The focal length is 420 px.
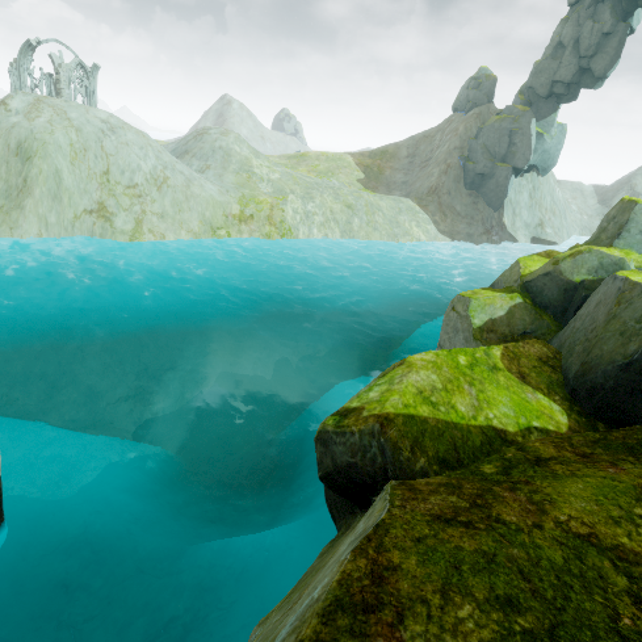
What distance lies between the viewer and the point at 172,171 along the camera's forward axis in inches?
1250

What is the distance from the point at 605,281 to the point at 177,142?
40949 mm

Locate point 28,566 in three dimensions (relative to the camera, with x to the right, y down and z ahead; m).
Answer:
(-7.08, 5.86, 10.28)

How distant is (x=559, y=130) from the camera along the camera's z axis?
50.1 meters

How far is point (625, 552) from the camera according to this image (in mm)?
4361

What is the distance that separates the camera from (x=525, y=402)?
27.2ft

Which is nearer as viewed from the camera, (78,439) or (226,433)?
(78,439)

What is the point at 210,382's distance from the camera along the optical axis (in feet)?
81.6

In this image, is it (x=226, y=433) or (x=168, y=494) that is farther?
(x=226, y=433)

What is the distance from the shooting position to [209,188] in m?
33.6

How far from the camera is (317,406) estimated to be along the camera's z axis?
1949 centimetres

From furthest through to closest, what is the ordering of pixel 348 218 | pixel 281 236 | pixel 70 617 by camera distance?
pixel 348 218
pixel 281 236
pixel 70 617

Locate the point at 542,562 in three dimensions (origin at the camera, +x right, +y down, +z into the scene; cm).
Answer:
(201, 218, 412)

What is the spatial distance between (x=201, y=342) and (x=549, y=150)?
47.7 metres

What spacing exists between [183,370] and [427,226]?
30.7 m

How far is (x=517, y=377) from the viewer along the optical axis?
8.84m

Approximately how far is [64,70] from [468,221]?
50287 mm

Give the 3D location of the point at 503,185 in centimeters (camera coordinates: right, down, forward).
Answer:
(2043, -1542, 4721)

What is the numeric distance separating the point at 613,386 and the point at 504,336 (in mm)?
4703

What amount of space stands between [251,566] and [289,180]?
118 feet

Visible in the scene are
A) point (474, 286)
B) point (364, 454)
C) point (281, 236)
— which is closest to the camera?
point (364, 454)

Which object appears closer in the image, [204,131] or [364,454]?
[364,454]

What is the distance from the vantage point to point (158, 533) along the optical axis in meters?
11.8
